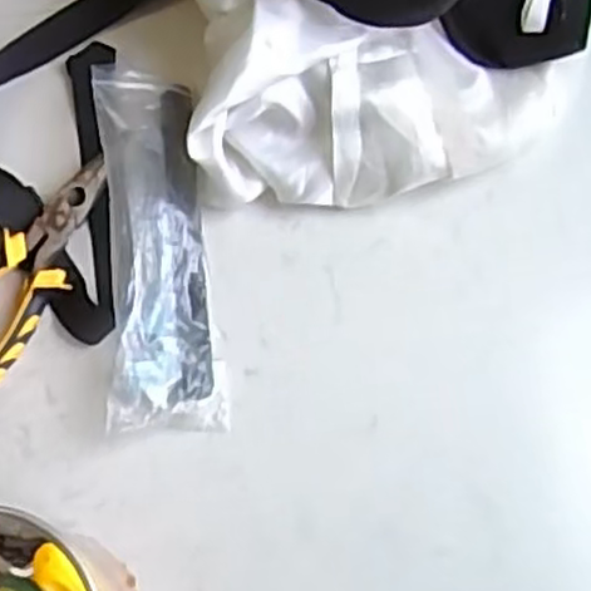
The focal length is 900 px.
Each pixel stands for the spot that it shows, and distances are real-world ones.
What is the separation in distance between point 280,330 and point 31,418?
0.148 metres

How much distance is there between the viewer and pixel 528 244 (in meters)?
0.547

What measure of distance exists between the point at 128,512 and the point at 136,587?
37 millimetres

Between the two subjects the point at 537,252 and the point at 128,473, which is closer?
the point at 128,473

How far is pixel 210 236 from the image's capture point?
1.762 feet

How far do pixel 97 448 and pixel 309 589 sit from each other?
0.132 meters

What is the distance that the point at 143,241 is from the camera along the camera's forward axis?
0.494 m

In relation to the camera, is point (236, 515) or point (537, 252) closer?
point (236, 515)

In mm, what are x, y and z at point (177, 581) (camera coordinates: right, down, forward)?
(-62, 148, 480)

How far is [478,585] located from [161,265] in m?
0.234

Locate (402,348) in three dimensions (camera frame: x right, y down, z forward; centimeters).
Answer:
(5.9, 2.9, 52.7)

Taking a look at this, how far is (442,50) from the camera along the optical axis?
530 mm

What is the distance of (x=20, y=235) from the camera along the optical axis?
19.82 inches

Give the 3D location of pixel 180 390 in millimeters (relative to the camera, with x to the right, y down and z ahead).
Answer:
(-63, 51, 490)

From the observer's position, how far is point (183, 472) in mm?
495

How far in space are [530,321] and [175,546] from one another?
0.234 meters

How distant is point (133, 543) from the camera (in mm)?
481

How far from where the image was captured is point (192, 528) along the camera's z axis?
1.601ft

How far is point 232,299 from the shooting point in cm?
52.5

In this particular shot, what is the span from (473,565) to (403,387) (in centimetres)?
9.7
